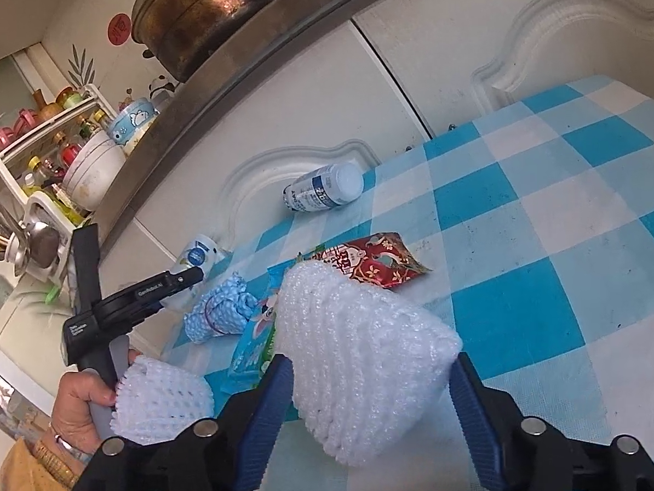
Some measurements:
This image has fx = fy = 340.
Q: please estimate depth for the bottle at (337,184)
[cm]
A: The estimated depth of the bottle at (337,184) from the camera is 30.4 cm.
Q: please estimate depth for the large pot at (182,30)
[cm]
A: The estimated depth of the large pot at (182,30) from the camera is 35.5 cm.
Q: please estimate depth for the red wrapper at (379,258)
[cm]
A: The estimated depth of the red wrapper at (379,258) from the camera is 20.7 cm.
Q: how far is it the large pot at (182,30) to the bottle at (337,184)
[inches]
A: The 3D distance between the large pot at (182,30) and the bottle at (337,184) comes to 15.8 in.
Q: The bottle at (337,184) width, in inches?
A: A gripper closing on the bottle at (337,184) needs an opening of about 1.6 in.
